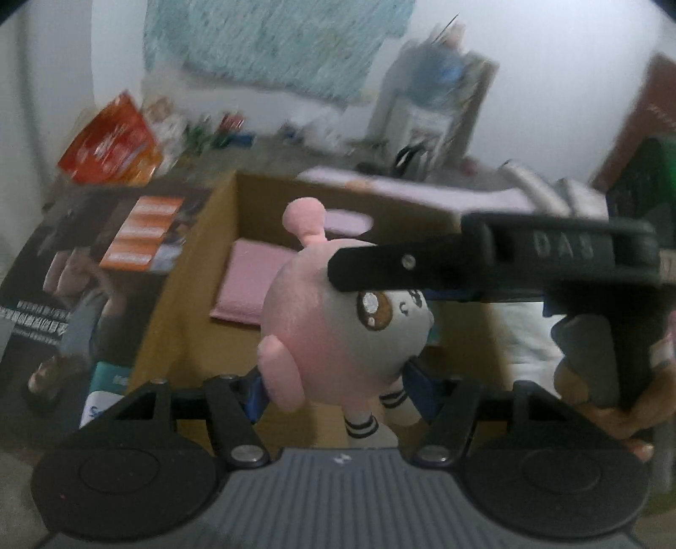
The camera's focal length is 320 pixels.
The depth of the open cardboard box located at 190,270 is 9.7 inches.
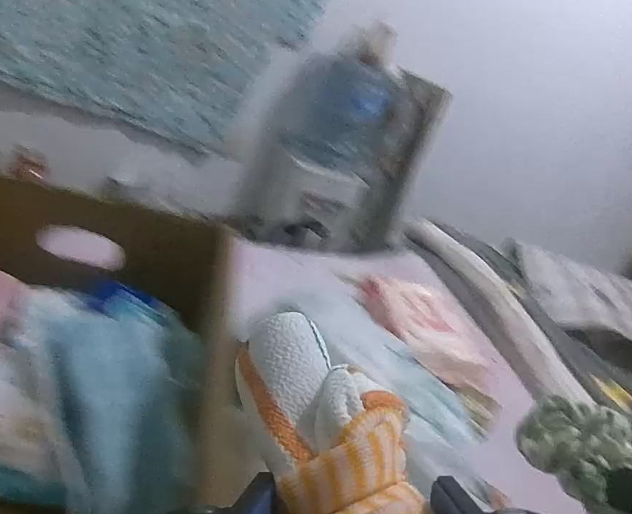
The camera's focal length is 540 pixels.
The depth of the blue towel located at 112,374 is 12.3 inches.
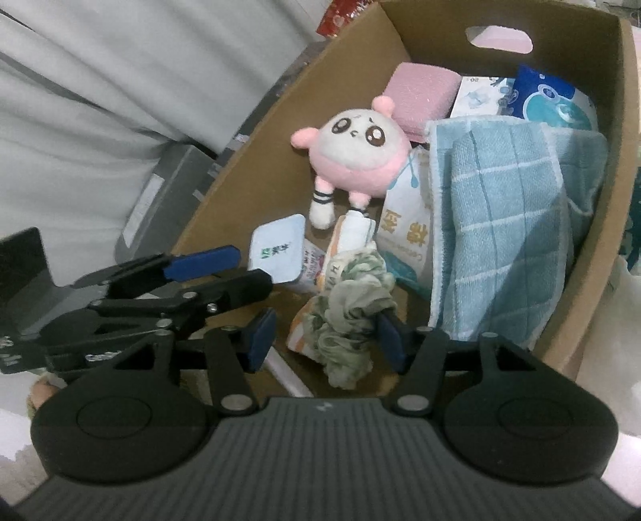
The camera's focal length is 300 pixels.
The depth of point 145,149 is 40.4 inches.
